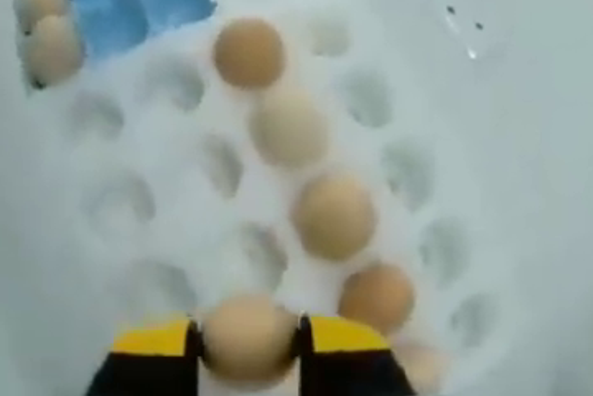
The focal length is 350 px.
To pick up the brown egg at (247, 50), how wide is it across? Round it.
About 4 cm.
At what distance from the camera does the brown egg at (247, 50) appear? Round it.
About 18 cm.
